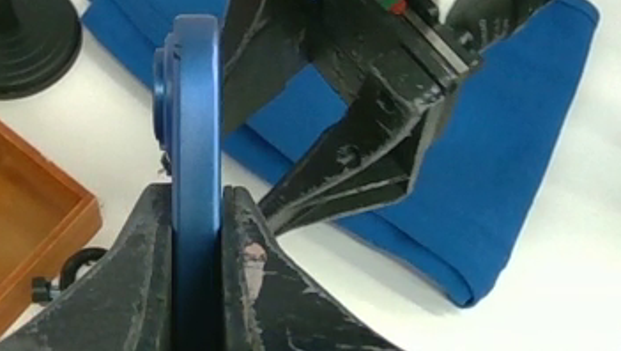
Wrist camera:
Q1. What's the camera's distance to the point at column 135, row 158? Answer in cm. Number only.
A1. 54.7

Q2. What's the z-distance of the point at column 50, row 183 from the camera? Answer in cm. Number only.
A2. 49.8

Q3. Now determine: the point at column 177, row 220 or the point at column 57, row 68, which is farther from the camera?
A3. point at column 57, row 68

Q4. I need to know: is the point at column 246, row 38 over 11 cm from the camera? Return a boolean.
A4. True

